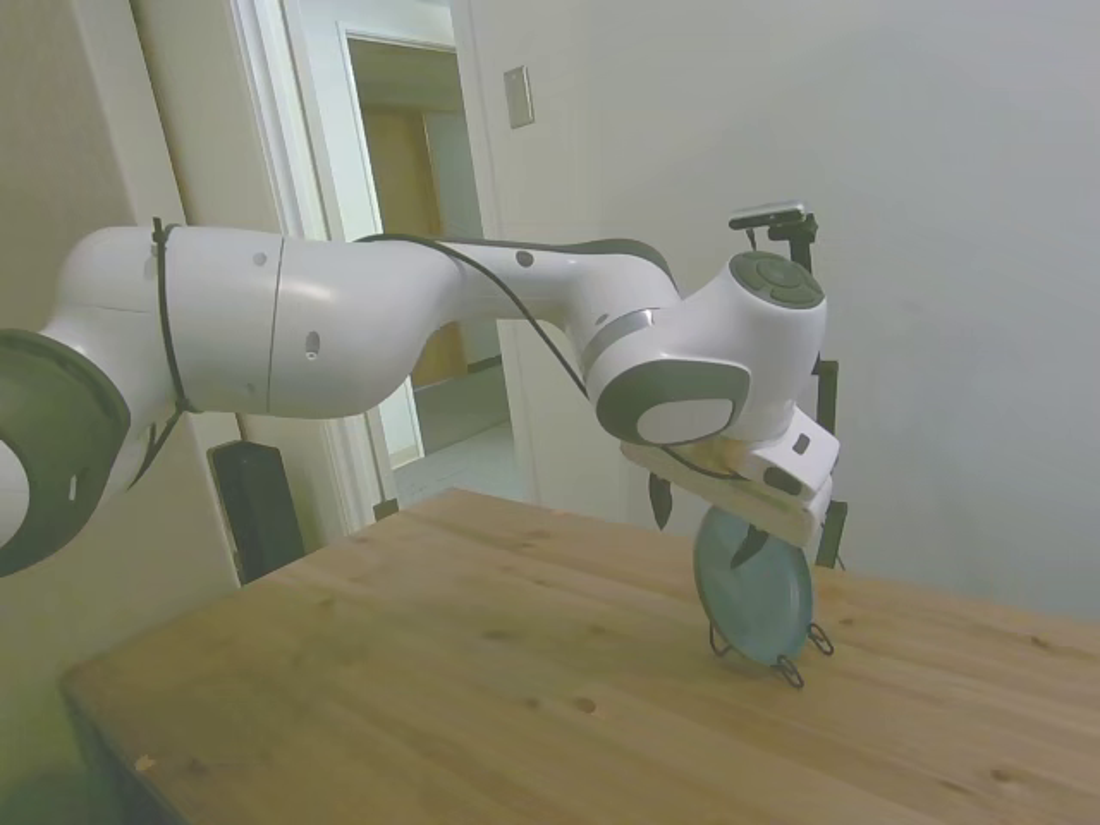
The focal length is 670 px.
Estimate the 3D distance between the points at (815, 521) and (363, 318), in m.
0.401
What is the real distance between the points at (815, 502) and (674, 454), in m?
0.130
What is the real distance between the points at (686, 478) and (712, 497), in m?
0.029
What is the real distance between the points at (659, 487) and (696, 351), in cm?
25.2
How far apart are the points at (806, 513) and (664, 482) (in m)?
0.150
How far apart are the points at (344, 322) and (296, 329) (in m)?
0.025
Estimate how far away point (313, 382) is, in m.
0.376
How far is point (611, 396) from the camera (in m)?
0.466
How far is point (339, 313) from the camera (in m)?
0.370
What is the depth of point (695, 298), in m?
0.467
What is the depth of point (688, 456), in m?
0.619
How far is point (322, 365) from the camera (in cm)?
37.2
